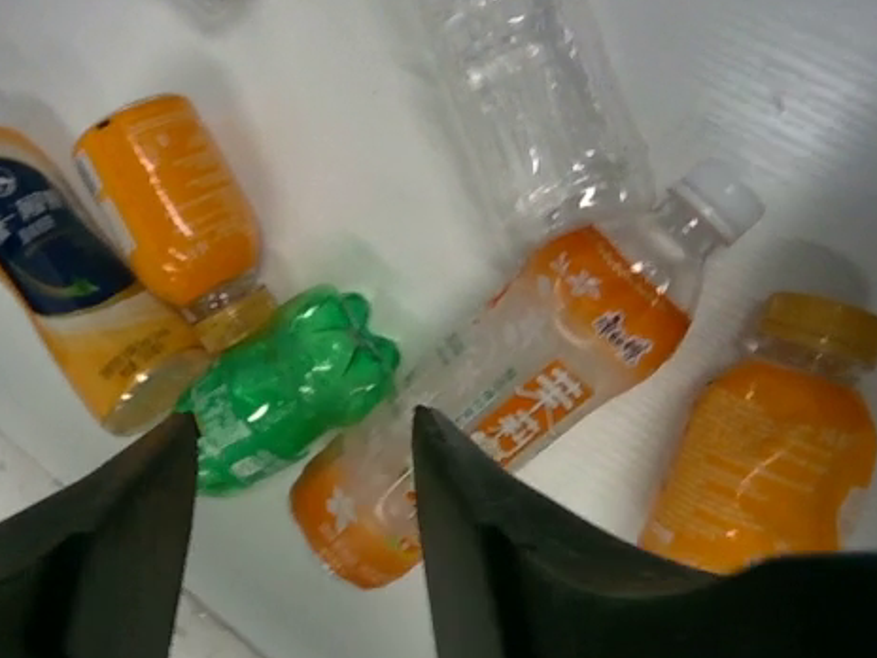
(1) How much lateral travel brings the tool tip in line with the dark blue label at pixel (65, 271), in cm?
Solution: left by 12.3cm
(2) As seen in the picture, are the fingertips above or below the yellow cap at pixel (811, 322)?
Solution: below
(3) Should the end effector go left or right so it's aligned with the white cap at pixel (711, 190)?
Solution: right
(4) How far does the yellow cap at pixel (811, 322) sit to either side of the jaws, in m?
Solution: right by 0.173m
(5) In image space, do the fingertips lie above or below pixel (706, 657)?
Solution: above
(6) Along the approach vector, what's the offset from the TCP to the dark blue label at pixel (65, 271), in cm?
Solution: 17.4cm
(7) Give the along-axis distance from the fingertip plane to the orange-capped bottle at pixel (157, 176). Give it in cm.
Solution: 18.1cm
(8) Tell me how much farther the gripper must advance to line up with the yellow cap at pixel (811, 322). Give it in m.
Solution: 0.085m
